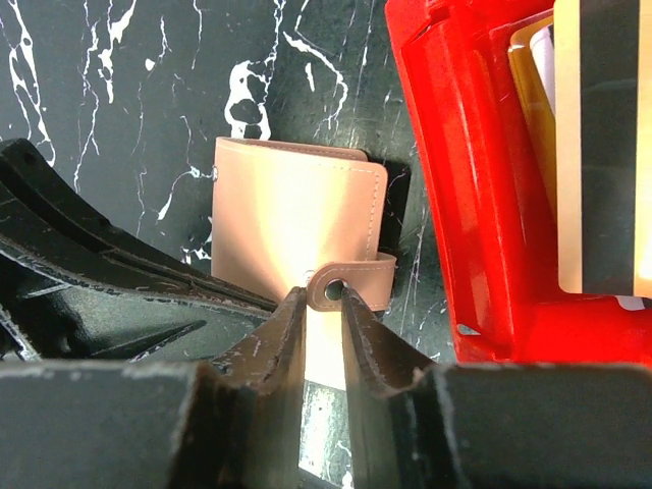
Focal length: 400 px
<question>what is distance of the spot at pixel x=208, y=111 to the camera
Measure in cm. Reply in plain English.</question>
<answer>The spot at pixel x=208, y=111 is at a depth of 19.0 centimeters.</answer>
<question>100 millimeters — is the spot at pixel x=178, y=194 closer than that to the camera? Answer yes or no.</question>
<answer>no</answer>
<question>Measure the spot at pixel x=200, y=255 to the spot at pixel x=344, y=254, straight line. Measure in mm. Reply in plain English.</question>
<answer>Measured point to point, the spot at pixel x=200, y=255 and the spot at pixel x=344, y=254 are 93 millimeters apart.</answer>
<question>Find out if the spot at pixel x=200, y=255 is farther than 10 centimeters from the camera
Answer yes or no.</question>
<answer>yes</answer>
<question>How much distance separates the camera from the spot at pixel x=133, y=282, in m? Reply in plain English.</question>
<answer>The depth of the spot at pixel x=133, y=282 is 0.139 meters.</answer>
